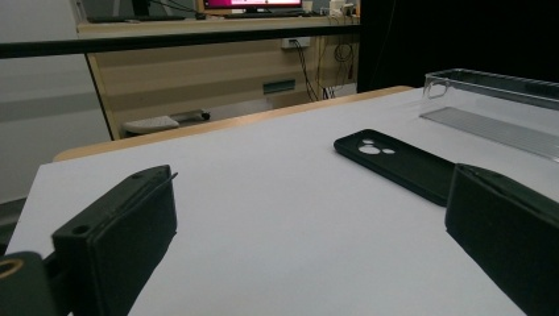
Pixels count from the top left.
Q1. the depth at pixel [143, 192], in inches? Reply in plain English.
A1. In this image, the depth of pixel [143, 192] is roughly 2.9 inches.

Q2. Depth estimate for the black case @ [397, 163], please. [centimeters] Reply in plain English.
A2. The distance between the lens and the black case @ [397, 163] is 35.3 centimeters.

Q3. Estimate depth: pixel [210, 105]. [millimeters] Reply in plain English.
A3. Pixel [210, 105] sits 1532 millimeters from the camera.

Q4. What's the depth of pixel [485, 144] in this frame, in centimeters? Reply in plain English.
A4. From where the picture was taken, pixel [485, 144] is about 40.4 centimeters away.

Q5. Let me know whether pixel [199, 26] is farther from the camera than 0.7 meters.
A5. Yes.

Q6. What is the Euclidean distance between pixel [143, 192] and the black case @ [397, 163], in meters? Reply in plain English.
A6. As the crow flies, pixel [143, 192] to the black case @ [397, 163] is 0.333 meters.

